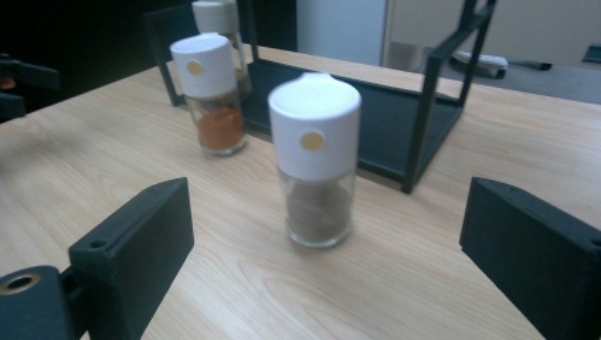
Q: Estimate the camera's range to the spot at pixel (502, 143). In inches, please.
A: 15.2 inches
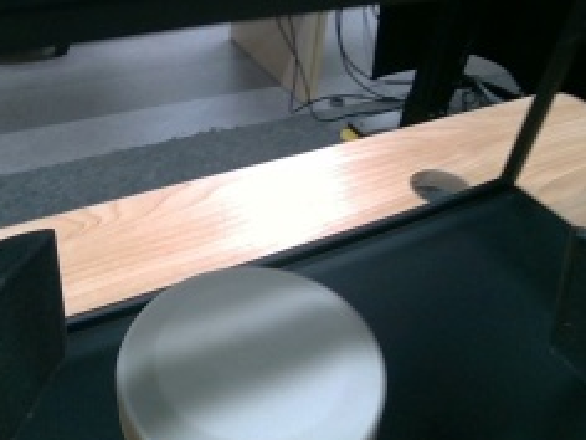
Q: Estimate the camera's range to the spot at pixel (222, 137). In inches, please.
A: 68.0 inches
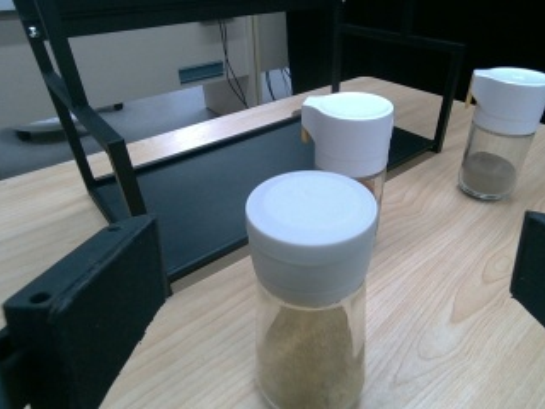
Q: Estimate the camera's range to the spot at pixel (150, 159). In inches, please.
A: 19.6 inches
